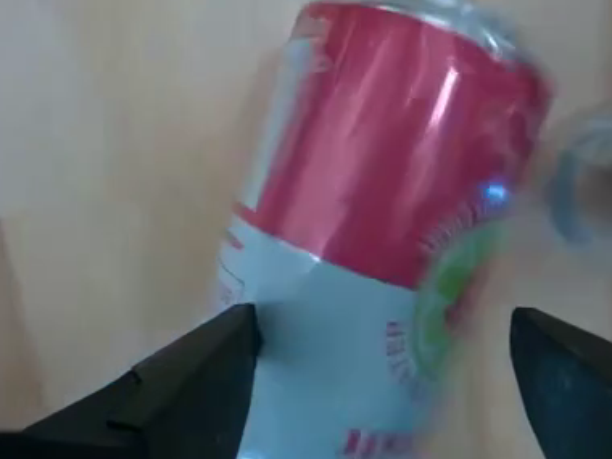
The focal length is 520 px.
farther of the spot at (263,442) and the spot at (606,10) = the spot at (606,10)
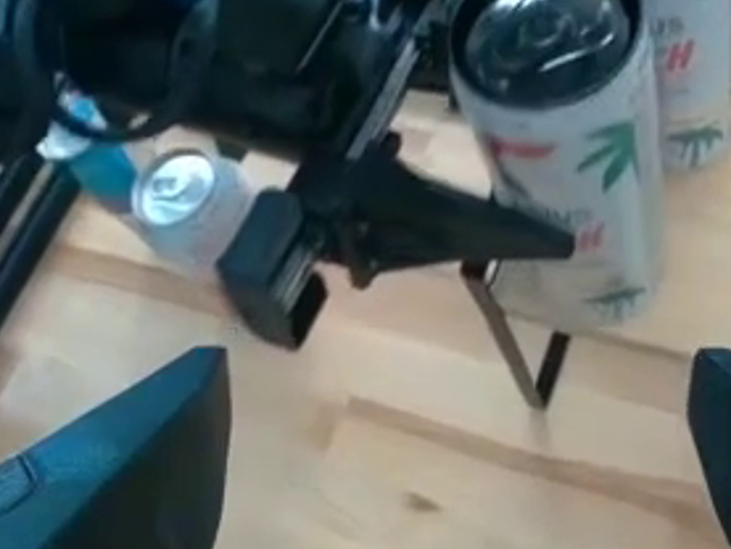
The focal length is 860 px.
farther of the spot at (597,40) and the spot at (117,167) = the spot at (117,167)
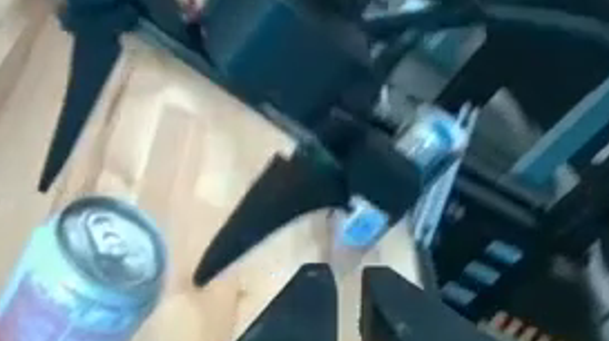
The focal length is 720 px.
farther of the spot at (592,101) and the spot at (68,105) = the spot at (592,101)
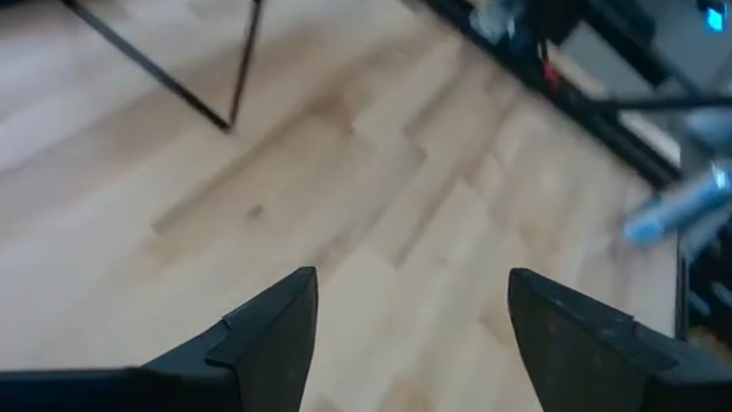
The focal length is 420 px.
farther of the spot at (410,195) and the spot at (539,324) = the spot at (410,195)
